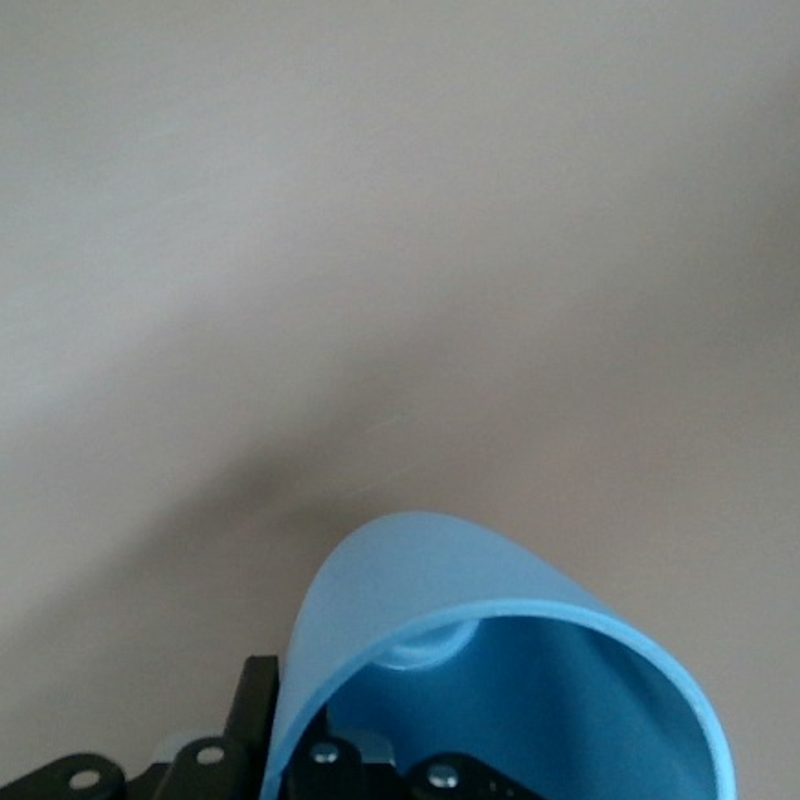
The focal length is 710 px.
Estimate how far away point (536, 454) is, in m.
0.347
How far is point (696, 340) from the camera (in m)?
0.355
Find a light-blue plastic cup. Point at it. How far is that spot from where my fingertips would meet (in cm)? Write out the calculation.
Where the fingertips would meet: at (284, 698), depth ≈ 16.4 cm
Light-blue plastic cup: at (549, 679), depth ≈ 18.8 cm
Forward = object depth − fingertip depth = 18.8 − 16.4 = 2.4 cm
Right of the fingertips ≈ 6.9 cm
Down from the fingertips ≈ 0.4 cm
Distance = √(forward² + right² + down²) = √(2.4² + 6.9² + 0.4²) = 7.3 cm
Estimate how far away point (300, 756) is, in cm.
11.7
